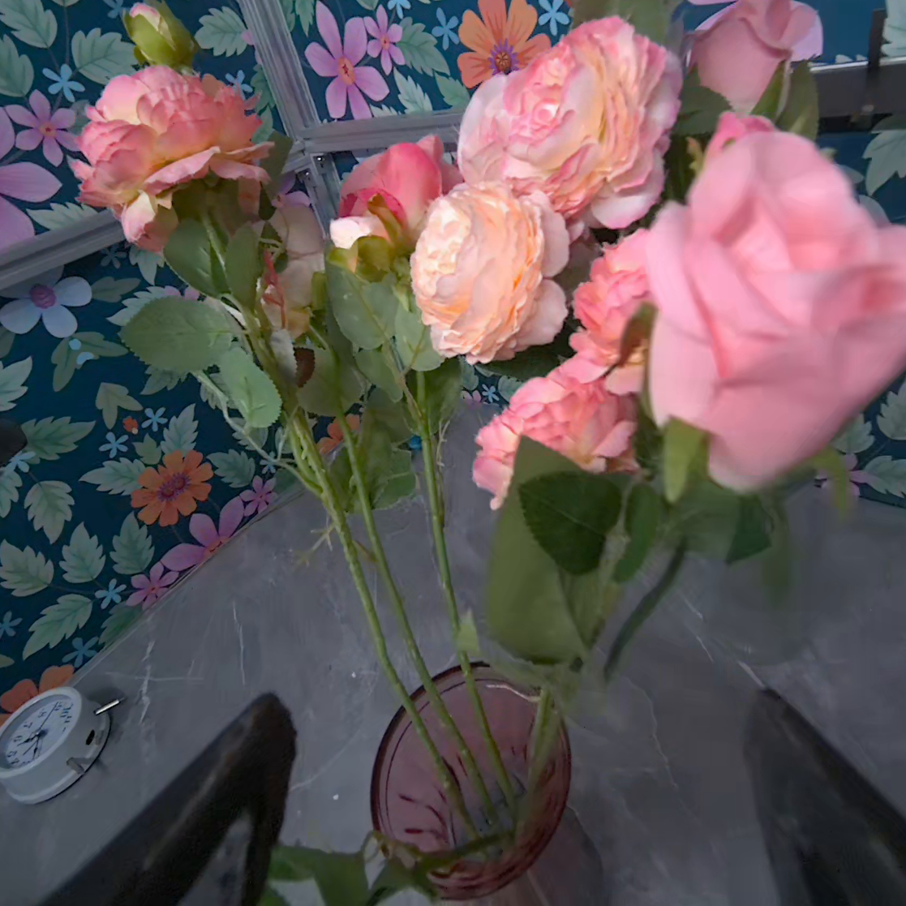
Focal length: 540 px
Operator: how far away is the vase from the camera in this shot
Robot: 10.6 inches or so.
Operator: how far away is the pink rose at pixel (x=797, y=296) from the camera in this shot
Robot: 3.5 inches or so.
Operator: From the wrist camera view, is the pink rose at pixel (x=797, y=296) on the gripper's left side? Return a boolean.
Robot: False
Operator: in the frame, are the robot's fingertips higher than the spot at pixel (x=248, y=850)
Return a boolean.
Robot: True.
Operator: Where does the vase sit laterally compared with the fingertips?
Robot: Best guess: 1.7 inches to the left.
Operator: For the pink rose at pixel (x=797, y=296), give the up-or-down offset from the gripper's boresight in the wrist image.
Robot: 2.5 inches up.
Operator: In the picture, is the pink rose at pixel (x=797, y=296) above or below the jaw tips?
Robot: The pink rose at pixel (x=797, y=296) appears above the jaw tips in the picture.
